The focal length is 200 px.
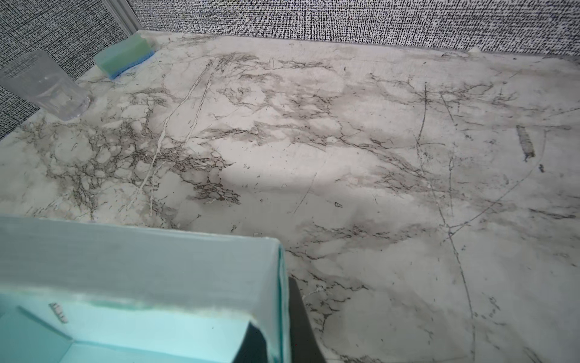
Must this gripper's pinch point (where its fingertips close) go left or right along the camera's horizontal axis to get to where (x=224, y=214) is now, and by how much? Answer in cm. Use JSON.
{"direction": "left", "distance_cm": 6.5}

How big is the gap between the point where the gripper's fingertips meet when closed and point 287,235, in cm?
11.6

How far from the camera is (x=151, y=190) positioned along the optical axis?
0.892 ft

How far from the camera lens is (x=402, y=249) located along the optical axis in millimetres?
185

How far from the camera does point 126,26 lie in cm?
59.3

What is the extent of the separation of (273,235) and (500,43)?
16.59 inches

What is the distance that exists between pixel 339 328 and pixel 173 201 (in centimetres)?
22.3

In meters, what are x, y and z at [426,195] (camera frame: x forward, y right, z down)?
(0.204, 0.146, 0.020)

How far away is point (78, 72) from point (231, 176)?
23.75 inches

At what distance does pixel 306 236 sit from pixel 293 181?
6.2 centimetres

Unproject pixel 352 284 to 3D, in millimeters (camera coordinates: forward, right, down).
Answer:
(178, 63, 91)

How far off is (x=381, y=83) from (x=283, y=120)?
15.1cm

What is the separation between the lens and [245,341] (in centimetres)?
6.1

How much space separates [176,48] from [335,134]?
0.44 meters

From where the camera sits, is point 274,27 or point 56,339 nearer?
point 56,339

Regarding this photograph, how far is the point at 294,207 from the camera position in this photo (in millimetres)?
224

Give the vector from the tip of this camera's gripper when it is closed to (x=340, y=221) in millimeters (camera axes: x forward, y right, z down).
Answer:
(113, 62, -5)

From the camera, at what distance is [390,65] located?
0.31m

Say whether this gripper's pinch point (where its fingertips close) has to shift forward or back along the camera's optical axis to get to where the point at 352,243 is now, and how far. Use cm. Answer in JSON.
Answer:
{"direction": "forward", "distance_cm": 10.0}

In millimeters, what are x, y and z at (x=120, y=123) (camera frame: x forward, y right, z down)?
(362, -286, -84)

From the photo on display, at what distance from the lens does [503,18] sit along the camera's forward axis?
0.28 metres

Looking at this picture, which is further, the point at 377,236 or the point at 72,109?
the point at 72,109

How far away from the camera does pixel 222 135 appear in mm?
300

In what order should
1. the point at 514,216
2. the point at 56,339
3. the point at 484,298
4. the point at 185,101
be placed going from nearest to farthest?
the point at 56,339 < the point at 484,298 < the point at 514,216 < the point at 185,101

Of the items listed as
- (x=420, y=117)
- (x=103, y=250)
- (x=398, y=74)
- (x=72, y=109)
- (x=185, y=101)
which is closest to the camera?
(x=103, y=250)

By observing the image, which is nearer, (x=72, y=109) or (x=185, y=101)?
(x=185, y=101)

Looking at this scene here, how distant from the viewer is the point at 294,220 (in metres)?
0.22
